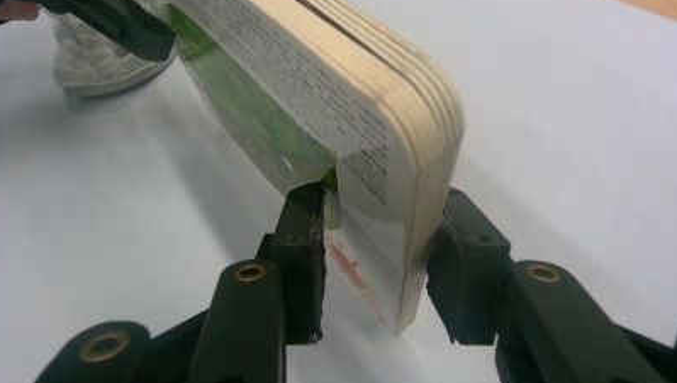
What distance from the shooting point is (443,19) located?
11.37 inches

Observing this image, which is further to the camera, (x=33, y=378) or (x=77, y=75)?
(x=77, y=75)

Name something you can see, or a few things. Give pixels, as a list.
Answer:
- board (338,90)

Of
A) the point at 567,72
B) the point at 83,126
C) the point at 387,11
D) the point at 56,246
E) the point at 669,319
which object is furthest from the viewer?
the point at 387,11

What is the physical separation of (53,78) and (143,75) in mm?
93

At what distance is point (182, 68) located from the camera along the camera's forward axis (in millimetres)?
294

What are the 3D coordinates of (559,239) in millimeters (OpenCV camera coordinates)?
(109, 24, 180)

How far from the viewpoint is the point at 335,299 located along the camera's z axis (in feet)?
0.582

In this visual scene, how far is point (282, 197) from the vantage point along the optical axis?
214mm

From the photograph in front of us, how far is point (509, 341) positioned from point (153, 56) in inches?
7.60

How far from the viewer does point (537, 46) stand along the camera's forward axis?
0.259 m

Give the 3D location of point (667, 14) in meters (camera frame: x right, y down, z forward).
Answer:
(0.268, -0.144, 0.297)

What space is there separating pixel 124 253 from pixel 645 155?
0.965 feet

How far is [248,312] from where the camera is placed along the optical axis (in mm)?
63

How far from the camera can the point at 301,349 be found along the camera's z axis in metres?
0.167

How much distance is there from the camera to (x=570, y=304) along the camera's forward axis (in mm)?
63

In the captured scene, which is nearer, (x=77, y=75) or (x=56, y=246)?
(x=56, y=246)

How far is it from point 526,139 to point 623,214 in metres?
0.062
